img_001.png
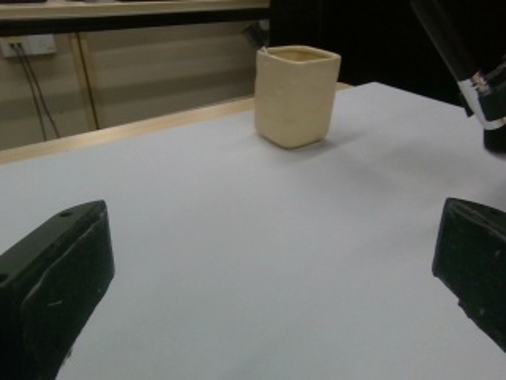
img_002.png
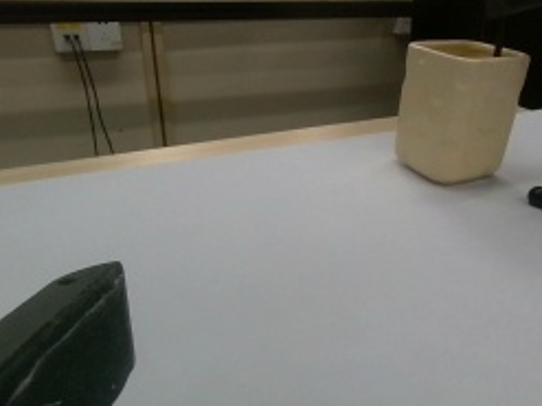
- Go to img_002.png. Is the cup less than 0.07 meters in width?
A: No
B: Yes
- A
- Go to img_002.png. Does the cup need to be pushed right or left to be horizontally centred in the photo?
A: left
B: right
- A
